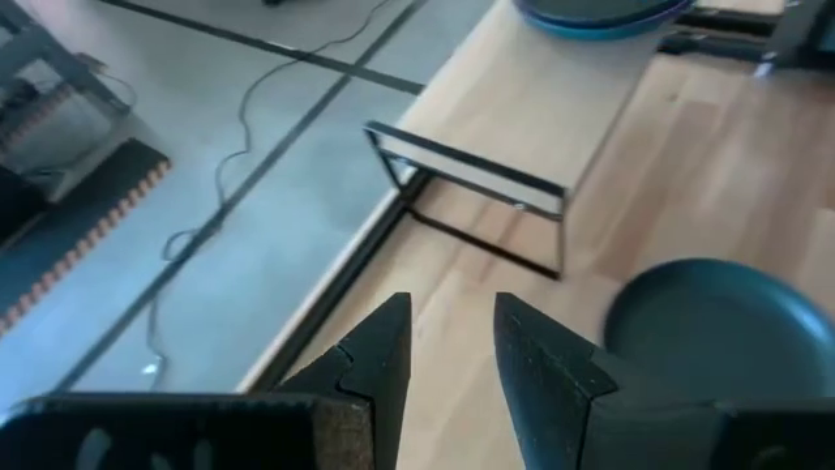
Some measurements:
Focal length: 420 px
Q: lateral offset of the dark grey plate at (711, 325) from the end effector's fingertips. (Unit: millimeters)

right: 270 millimeters

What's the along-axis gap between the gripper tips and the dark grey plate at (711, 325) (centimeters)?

25.5 centimeters

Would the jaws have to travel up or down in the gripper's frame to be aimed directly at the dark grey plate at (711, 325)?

down

